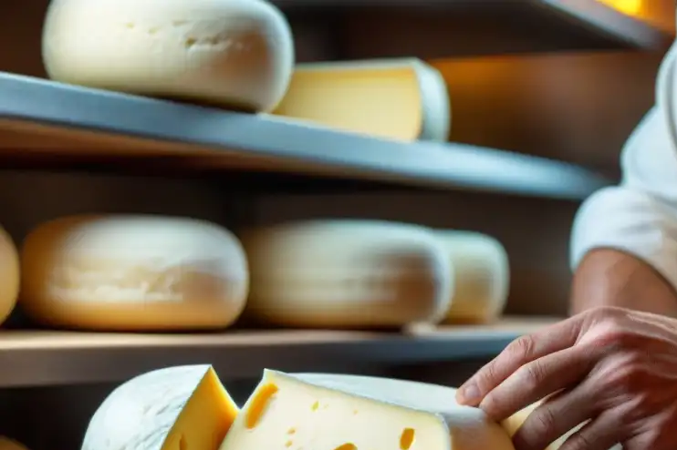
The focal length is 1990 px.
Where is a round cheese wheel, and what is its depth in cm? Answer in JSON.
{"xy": [132, 273], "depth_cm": 173.8}
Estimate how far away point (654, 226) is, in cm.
185.0
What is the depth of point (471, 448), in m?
1.34
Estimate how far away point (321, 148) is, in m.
1.79
